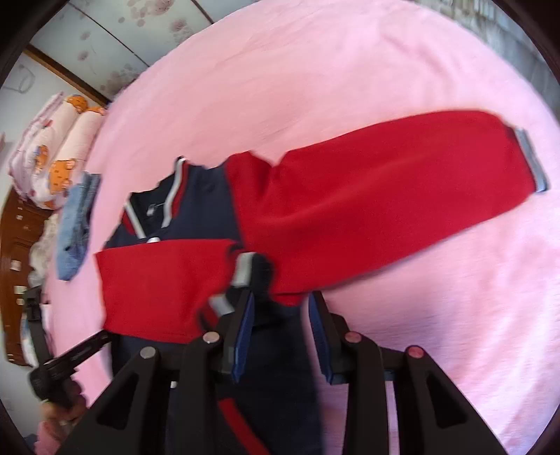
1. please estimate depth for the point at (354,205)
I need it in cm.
Approx. 12.4 cm
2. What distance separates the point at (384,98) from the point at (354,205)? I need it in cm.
Approx. 13.2 cm
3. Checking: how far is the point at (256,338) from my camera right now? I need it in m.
Approx. 0.140 m
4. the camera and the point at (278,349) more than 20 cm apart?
No
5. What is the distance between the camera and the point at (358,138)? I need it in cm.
Approx. 14.5 cm
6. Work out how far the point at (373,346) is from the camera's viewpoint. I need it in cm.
Approx. 7.1 cm
